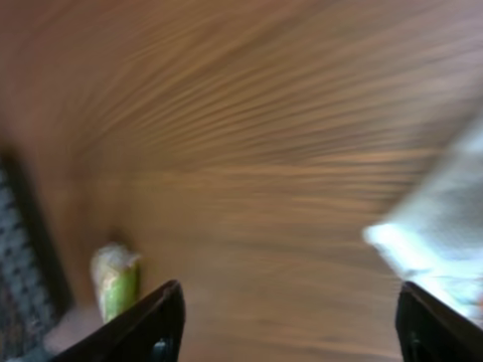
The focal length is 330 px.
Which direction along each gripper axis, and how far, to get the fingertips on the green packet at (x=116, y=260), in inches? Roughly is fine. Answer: The gripper should go 9 inches left, 8 inches down and 11 inches forward.
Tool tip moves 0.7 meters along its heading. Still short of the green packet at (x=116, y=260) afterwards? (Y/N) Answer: N
